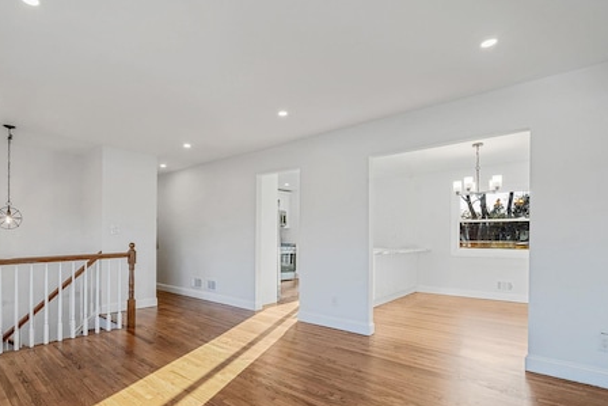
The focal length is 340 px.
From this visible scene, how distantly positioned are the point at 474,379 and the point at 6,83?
16.0ft

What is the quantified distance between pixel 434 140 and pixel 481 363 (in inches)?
89.0

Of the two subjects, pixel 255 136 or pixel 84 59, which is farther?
pixel 255 136

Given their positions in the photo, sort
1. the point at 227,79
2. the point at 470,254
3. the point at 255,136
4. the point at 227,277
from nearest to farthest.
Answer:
the point at 227,79, the point at 255,136, the point at 227,277, the point at 470,254

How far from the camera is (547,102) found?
3.45m

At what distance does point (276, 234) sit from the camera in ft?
19.9

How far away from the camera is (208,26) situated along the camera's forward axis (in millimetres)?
2336

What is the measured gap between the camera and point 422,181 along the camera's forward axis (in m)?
8.13

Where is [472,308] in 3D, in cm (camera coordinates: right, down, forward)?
(268, 176, 597)

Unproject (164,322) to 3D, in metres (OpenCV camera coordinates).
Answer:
(-1.93, 1.65, 4.38)

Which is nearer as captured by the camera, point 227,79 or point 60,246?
point 227,79

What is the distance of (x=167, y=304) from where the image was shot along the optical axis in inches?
215

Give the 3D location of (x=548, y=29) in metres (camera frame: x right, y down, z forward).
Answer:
(1.59, -1.14, 2.70)

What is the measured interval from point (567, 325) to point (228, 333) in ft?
10.8

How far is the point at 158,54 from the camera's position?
2.63m

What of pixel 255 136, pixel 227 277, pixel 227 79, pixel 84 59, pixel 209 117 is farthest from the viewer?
pixel 227 277

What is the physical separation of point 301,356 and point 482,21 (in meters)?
3.05

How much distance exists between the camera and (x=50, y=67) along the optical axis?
2677 millimetres

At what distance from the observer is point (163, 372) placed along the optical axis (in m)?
2.76

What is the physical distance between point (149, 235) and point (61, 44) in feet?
12.0

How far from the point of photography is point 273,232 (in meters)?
5.97

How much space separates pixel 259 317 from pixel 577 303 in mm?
3474

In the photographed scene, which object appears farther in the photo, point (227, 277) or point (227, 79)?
point (227, 277)
